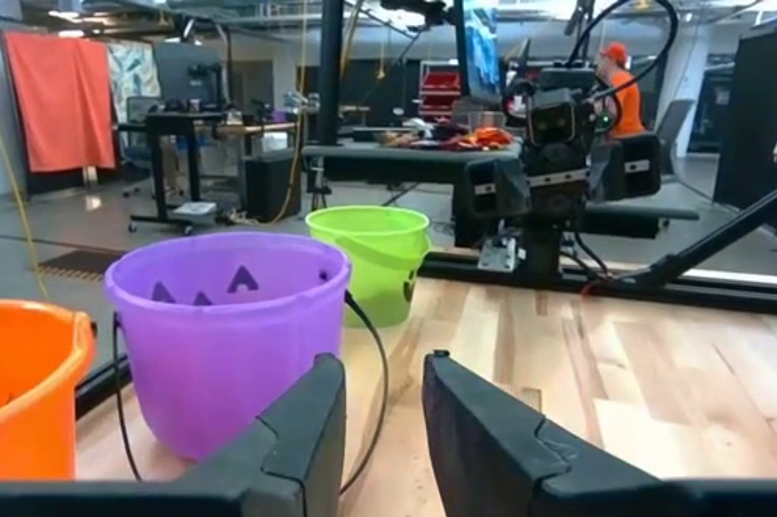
Prompt: Which way is the purple bucket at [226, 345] from the fingertips, left or right, and how far (centimeters)?
Response: Just about 7.7 cm to the left.

Prompt: Determine if the end effector, advanced 30 cm along its pointing direction, would still be short of the purple bucket. Return a boolean.
Response: False

